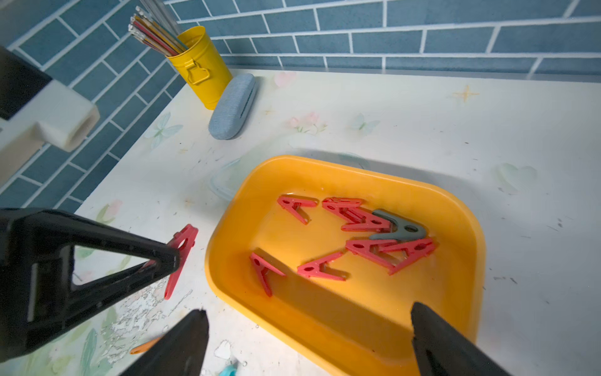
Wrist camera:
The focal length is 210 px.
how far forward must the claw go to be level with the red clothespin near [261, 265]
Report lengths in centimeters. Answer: about 13.9 centimeters
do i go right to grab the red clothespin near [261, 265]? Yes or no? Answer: no
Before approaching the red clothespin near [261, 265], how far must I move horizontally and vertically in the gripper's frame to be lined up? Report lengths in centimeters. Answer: left by 5.4 centimeters; down by 10.6 centimeters
